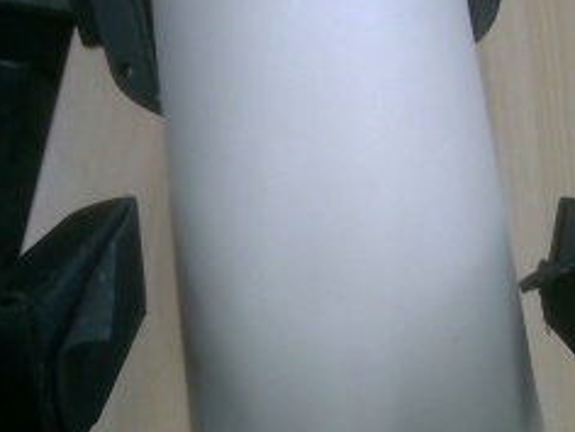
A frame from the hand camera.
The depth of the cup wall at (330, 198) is 70 mm.
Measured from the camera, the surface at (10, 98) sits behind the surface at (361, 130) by 234 mm.
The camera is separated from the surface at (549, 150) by 238 mm.
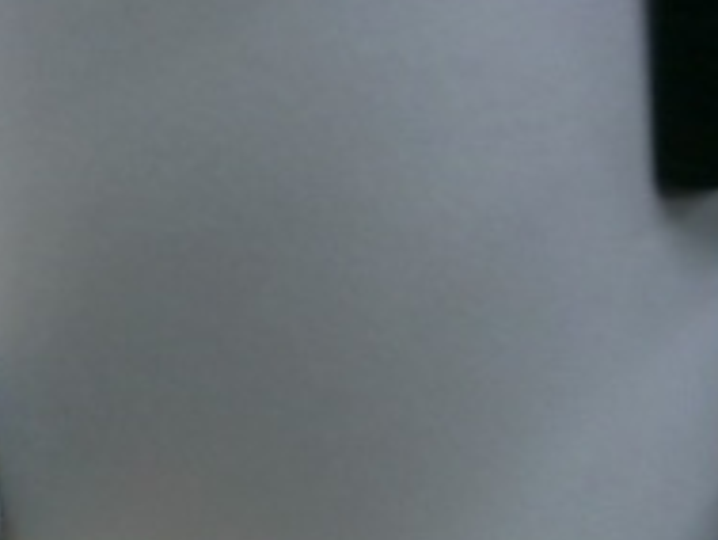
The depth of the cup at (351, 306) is 54 mm.
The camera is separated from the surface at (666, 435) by 68 mm.
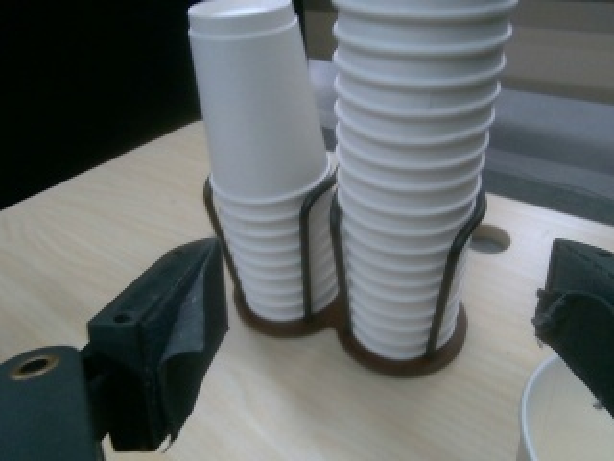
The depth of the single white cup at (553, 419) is 191 mm.
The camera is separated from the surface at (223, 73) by 238 mm.
